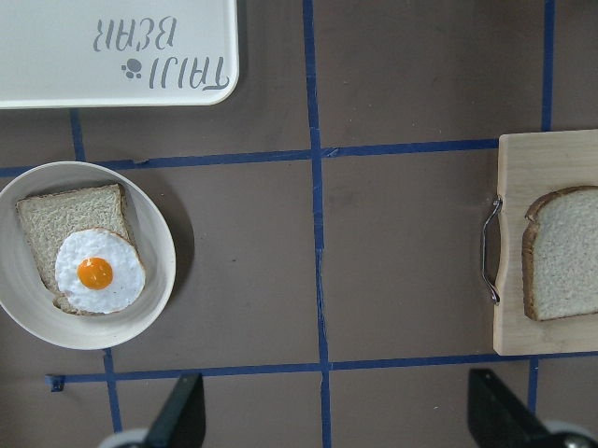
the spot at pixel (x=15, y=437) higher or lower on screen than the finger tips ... lower
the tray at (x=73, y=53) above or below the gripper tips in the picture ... above
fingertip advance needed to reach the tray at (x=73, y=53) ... 29.1 cm
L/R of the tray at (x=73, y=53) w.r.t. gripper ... left
